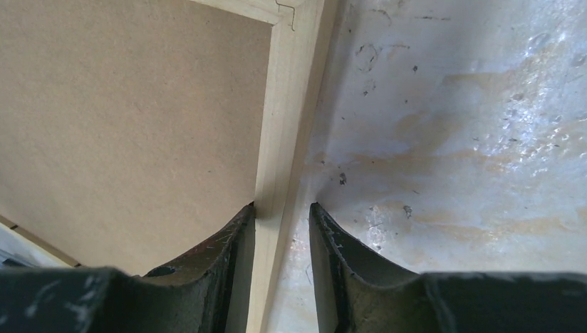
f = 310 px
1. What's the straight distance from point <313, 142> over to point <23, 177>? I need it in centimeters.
30.2
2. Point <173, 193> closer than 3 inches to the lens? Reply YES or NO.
NO
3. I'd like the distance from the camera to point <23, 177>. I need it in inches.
11.1
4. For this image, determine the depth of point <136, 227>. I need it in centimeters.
24.0
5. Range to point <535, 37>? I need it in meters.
0.082
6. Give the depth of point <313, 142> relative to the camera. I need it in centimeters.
13.1
